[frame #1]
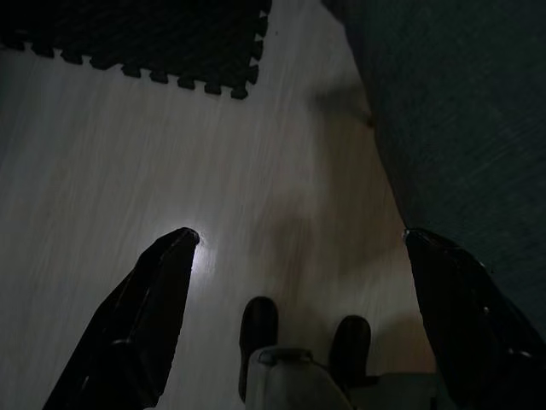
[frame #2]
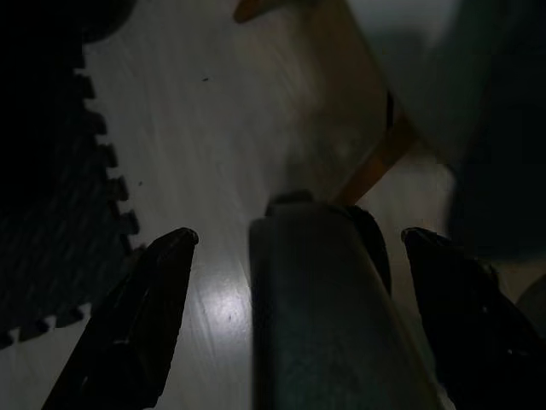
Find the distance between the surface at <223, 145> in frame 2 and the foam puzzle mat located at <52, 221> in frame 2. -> 24.7 cm
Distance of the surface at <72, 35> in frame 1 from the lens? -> 65.4 cm
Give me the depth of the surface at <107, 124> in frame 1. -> 64.0 cm
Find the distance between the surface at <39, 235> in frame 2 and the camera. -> 45.2 cm
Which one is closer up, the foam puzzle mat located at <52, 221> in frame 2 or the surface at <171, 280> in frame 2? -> the surface at <171, 280> in frame 2
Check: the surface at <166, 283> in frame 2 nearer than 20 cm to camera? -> yes
